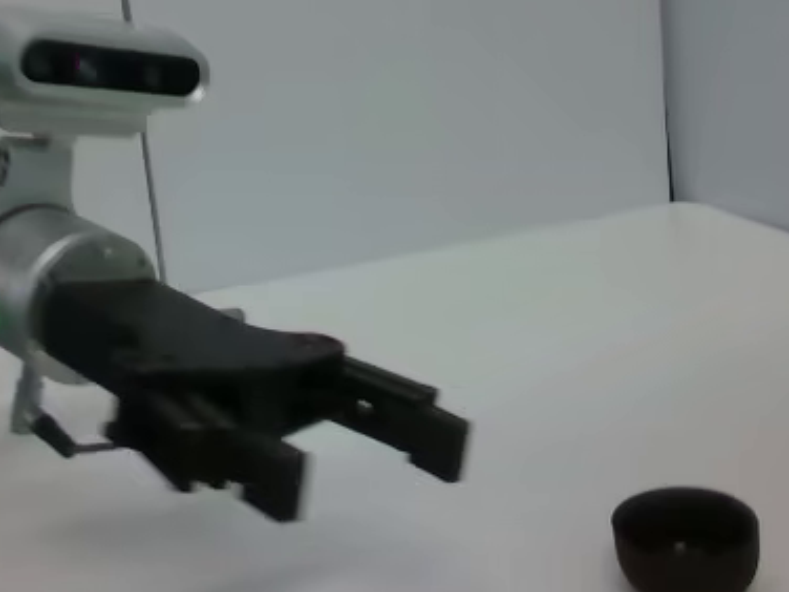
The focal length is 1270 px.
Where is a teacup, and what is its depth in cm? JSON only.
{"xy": [687, 546], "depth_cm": 47.0}
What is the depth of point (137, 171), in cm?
84.4
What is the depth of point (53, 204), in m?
0.528
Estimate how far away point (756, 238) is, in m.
0.876
